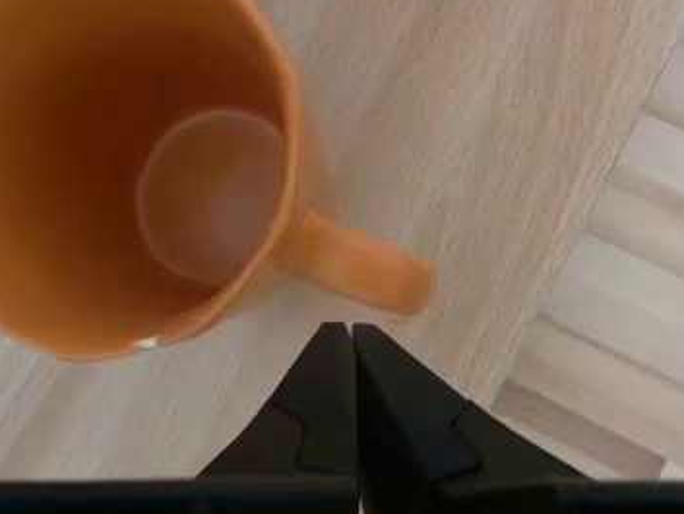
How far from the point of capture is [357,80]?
214 millimetres

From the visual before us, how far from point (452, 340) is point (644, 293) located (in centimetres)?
8.8

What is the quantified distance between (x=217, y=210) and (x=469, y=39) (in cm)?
10.1

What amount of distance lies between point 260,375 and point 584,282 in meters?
0.129

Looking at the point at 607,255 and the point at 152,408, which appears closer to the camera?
the point at 152,408

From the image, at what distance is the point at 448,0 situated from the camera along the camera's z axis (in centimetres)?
21.1

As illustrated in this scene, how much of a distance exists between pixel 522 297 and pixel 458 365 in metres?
0.030

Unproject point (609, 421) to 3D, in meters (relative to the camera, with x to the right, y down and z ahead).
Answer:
(0.101, 0.062, 0.245)

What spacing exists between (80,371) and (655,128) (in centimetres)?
23.4

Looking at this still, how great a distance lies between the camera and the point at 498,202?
0.207 m

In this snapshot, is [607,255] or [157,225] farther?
[607,255]

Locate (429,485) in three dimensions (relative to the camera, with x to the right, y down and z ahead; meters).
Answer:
(0.009, 0.023, 0.063)

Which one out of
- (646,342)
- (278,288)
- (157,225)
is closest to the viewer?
(157,225)

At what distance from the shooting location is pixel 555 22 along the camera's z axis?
0.679 feet

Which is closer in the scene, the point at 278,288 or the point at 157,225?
the point at 157,225

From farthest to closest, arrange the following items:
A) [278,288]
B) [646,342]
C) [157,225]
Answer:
[646,342] → [278,288] → [157,225]

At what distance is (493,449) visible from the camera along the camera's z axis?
66 millimetres

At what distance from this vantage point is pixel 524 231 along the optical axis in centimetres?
20.6

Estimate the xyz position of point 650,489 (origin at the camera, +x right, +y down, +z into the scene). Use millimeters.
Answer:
(18, 13, 38)

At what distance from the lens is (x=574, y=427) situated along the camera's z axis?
0.246m

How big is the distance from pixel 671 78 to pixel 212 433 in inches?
8.53

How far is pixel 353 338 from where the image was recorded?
0.099 metres

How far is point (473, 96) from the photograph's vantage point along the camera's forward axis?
0.686 feet
